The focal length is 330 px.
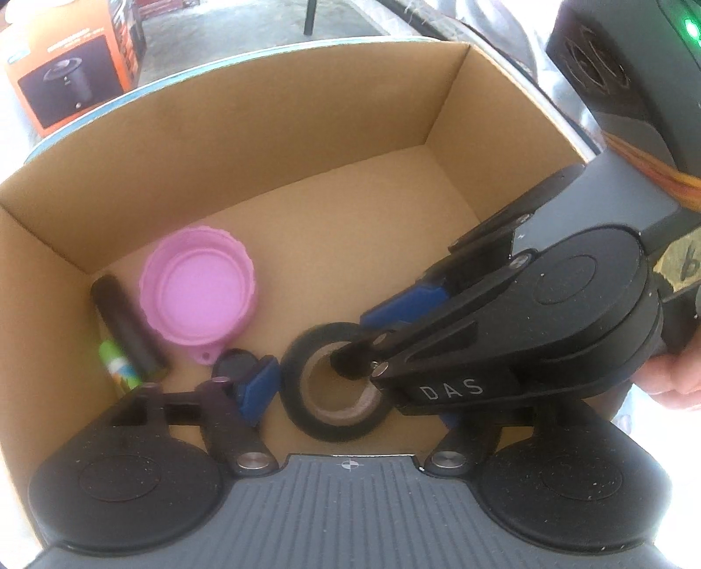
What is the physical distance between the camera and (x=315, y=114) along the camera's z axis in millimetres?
173

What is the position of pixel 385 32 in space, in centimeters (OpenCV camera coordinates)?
(9.1, -68.4, 67.7)

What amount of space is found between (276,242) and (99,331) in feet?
0.438

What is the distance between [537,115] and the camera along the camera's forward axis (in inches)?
6.24

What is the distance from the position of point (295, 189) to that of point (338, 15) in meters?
1.458

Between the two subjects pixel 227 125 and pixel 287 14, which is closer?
pixel 227 125

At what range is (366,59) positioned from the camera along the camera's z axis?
15.0cm

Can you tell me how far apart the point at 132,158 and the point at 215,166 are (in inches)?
2.05

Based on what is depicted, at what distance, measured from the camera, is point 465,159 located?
23.3 centimetres

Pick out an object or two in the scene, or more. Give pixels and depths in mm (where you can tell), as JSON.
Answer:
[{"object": "small black fob", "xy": [237, 366], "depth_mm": 169}, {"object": "green tube", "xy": [116, 366], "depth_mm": 154}, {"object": "orange product carton", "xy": [75, 66]}, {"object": "black cylinder", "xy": [127, 324], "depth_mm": 165}, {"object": "pink lid", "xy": [200, 291], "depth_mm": 177}]

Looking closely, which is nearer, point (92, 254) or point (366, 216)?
point (92, 254)

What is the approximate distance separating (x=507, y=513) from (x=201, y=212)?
221mm

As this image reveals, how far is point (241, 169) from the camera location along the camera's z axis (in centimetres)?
18.5

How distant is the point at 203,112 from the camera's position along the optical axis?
132 millimetres

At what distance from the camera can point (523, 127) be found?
0.173m

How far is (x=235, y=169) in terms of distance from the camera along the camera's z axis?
0.182 m

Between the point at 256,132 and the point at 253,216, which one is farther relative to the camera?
the point at 253,216

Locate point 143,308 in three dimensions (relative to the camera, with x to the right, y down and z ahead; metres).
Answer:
(-0.119, 0.011, 0.161)
